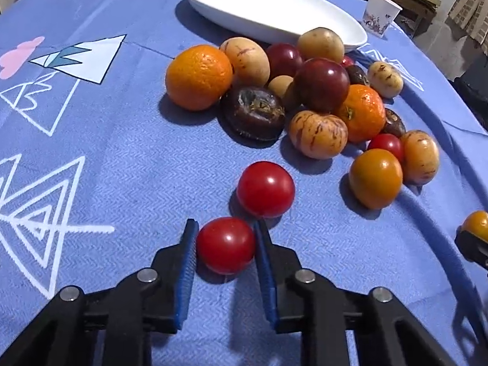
- If the red tomato seen at (266,190) slid steadily rightward across the picture while the paper cup seen at (380,13) stayed put, would their side-to-side gap shrink at first?
- yes
- To make the paper cup seen at (380,13) as far from the camera as the orange fruit seen at (199,75), which way would the paper cup seen at (380,13) need to move, toward the camera or away from the camera?
- toward the camera
- In a depth map where nearer surfaces are rendered brighter, which of the paper cup seen at (380,13) or the red tomato seen at (266,190) would appear darker?
- the paper cup
- To put a marker next to the red tomato seen at (266,190) on the side nearest the paper cup seen at (380,13), should it go on the left or right of the red tomato seen at (266,190) in the photo?
- right
- In OpenGL-style texture coordinates with v = 0 at the bottom of the image, which has the greater v, the red tomato seen at (266,190) or the paper cup seen at (380,13)?
- the paper cup
